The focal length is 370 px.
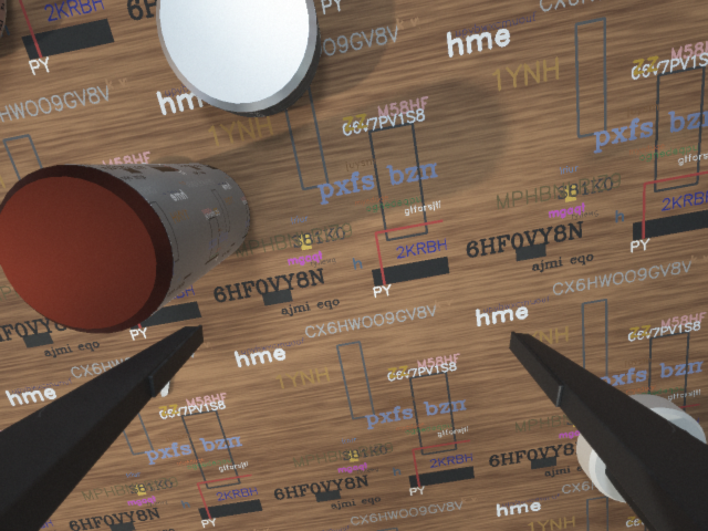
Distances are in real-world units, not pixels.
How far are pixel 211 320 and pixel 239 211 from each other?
0.309 ft

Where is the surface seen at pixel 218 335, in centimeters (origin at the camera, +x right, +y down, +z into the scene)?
(-10.1, 5.3, 28.0)

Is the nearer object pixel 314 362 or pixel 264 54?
pixel 264 54

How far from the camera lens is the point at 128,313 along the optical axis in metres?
0.145

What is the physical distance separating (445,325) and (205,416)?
0.664 ft

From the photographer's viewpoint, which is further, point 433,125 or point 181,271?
point 433,125

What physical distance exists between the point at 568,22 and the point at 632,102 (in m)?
0.065

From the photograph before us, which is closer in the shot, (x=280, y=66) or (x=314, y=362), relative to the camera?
(x=280, y=66)

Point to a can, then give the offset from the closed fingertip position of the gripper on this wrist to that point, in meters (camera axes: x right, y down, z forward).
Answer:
(116,238), offset (-0.087, -0.034, 0.011)

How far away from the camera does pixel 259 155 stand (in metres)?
0.246

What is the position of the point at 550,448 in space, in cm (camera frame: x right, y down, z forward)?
(16.2, 15.1, 30.9)

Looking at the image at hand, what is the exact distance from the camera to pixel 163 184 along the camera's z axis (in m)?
0.159

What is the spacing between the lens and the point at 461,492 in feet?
1.053

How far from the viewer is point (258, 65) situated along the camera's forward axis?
0.200 m

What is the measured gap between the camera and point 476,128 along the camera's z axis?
0.243 meters

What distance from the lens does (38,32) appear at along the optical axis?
8.92 inches

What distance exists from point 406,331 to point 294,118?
0.550 ft

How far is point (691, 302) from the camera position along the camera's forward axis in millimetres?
276
